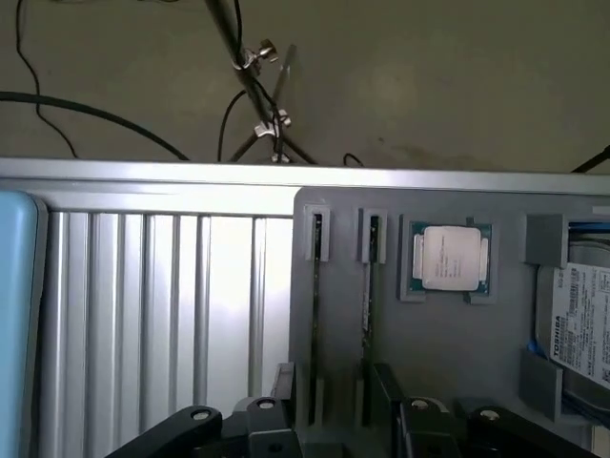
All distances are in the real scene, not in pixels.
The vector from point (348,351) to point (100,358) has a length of 17.9 cm.
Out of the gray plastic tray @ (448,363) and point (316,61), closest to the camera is the gray plastic tray @ (448,363).
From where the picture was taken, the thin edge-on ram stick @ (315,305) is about 25.8 cm away.
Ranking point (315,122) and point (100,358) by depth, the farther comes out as point (315,122).
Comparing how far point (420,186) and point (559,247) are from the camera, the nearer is point (559,247).
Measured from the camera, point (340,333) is 25.9 cm away.
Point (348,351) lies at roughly 25.9 cm from the camera.
